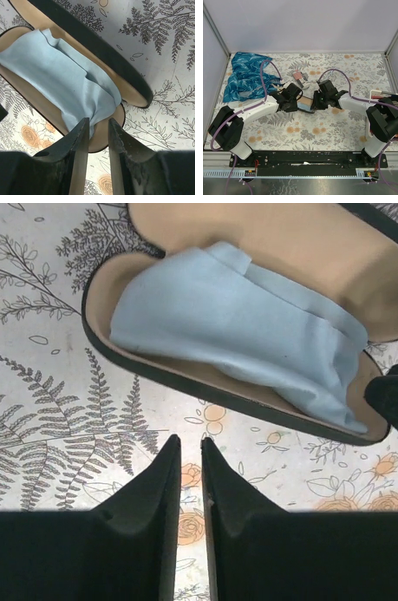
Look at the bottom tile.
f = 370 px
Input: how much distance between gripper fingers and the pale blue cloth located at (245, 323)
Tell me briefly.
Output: The pale blue cloth located at (245, 323) sits 2.5 in from the gripper's fingertips.
